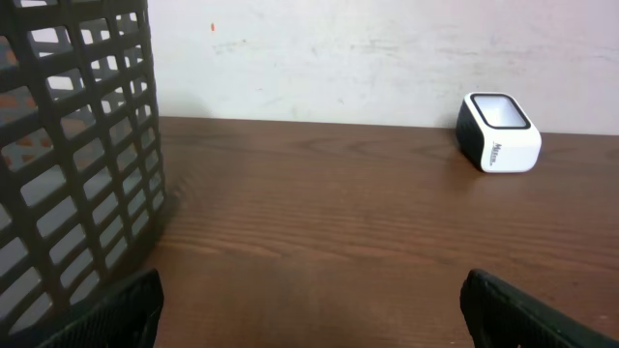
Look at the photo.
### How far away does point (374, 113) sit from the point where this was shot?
Seen from the camera, point (374, 113) lies at a depth of 24.0 in.

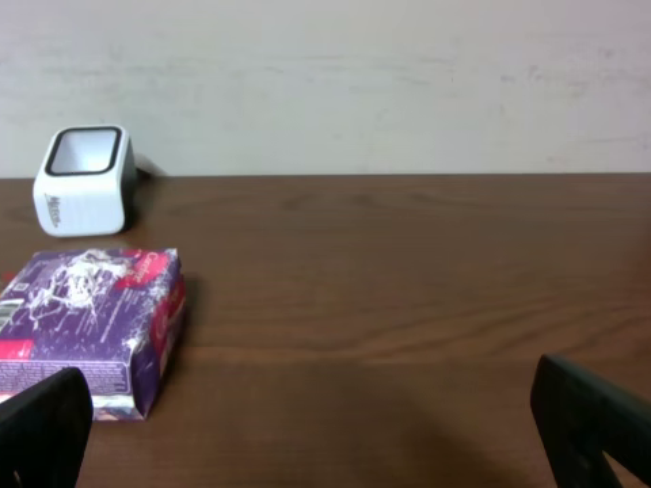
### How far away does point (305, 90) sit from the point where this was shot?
Seen from the camera, point (305, 90) lies at a depth of 22.0 in.

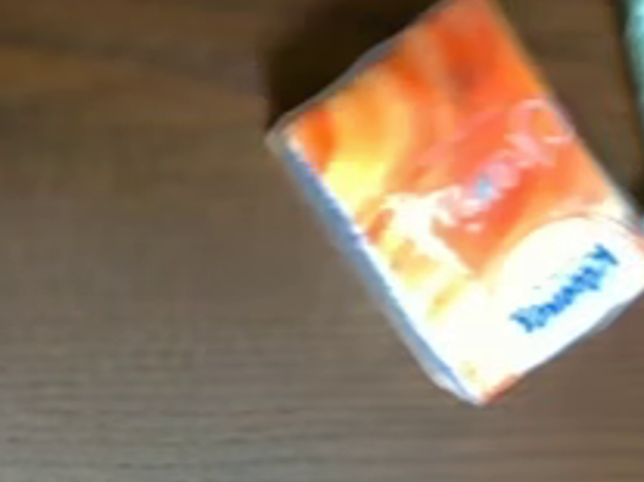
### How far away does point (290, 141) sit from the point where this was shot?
Seen from the camera, point (290, 141) lies at a depth of 8.2 in.

